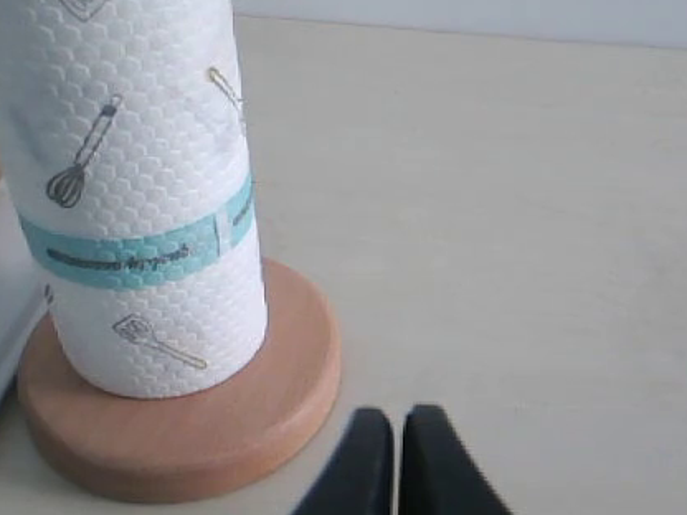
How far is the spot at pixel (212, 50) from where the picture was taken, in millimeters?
232 millimeters
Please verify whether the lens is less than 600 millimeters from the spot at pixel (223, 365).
Yes
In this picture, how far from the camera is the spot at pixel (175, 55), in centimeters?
22.3 centimeters
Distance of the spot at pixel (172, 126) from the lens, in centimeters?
23.5 centimeters
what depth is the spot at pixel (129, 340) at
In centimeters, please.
28.9 centimeters
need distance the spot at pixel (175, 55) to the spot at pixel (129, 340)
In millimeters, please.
110 millimeters
